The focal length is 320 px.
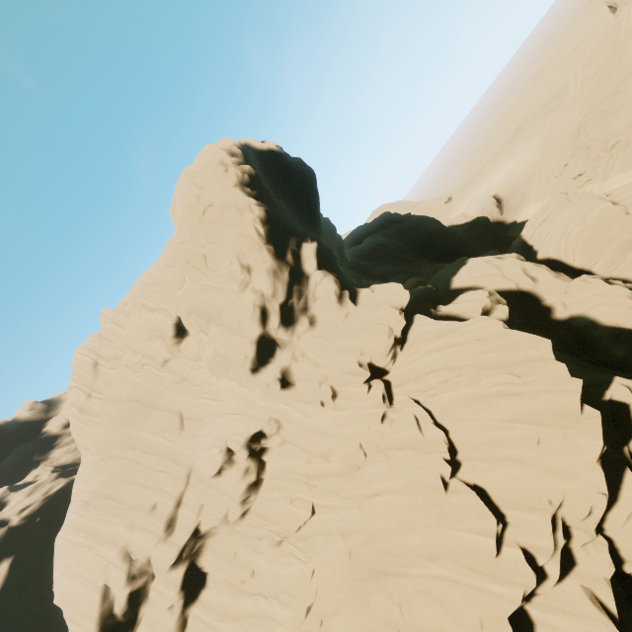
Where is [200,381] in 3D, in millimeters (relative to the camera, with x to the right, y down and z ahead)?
(-9614, 5488, 26406)

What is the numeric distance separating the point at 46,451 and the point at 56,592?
67.2 m

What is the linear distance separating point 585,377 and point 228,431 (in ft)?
68.3

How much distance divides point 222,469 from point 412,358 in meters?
15.3

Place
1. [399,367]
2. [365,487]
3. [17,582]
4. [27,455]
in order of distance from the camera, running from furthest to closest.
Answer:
[27,455]
[17,582]
[399,367]
[365,487]

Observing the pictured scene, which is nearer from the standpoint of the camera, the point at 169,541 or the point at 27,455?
the point at 169,541

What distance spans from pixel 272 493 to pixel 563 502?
16712mm

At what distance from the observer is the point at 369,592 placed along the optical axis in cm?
1517

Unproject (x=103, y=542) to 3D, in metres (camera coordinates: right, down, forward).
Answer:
(-15.17, 16.16, 22.53)

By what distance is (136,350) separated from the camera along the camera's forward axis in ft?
94.5

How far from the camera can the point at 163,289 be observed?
27578 mm

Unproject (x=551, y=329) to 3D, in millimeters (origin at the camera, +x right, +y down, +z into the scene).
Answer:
(17550, 993, 23547)

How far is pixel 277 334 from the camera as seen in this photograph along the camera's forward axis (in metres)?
22.1

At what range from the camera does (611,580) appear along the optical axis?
41.0 ft

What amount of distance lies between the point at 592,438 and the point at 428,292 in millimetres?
13467

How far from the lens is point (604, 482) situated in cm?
1237

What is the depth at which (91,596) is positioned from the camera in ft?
73.5

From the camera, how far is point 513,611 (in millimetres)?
11797

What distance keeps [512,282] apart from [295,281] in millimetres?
17575

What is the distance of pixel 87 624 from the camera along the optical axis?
22.1 meters

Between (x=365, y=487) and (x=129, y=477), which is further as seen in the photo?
(x=129, y=477)

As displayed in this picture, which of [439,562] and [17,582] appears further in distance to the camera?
[17,582]

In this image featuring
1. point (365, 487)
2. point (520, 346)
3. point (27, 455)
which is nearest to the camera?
point (520, 346)
